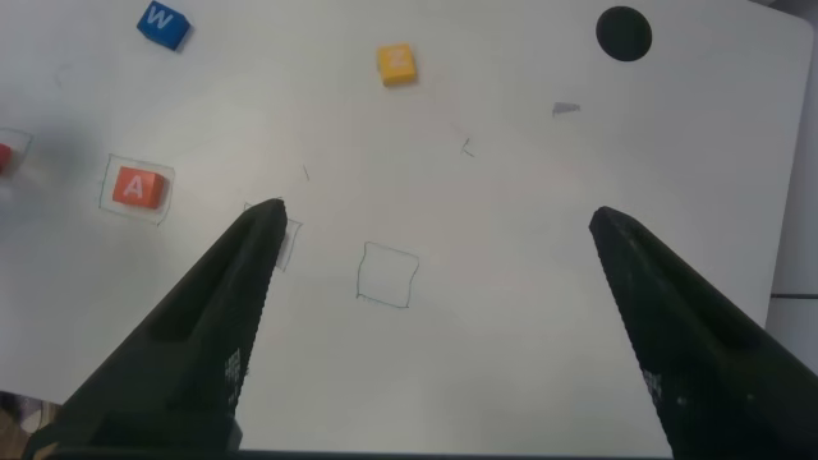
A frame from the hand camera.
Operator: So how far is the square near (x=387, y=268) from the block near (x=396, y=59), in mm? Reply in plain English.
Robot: Straight-line distance, the square near (x=387, y=268) to the block near (x=396, y=59): 187 mm.
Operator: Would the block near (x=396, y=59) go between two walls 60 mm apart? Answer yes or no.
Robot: Yes
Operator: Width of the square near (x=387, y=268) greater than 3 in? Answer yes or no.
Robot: No
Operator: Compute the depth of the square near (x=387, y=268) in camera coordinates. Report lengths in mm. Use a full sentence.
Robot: Relative to the camera, the square near (x=387, y=268) sits at a depth of 367 mm.
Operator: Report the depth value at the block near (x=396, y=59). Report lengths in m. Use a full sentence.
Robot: Relative to the camera, the block near (x=396, y=59) sits at a depth of 0.371 m.
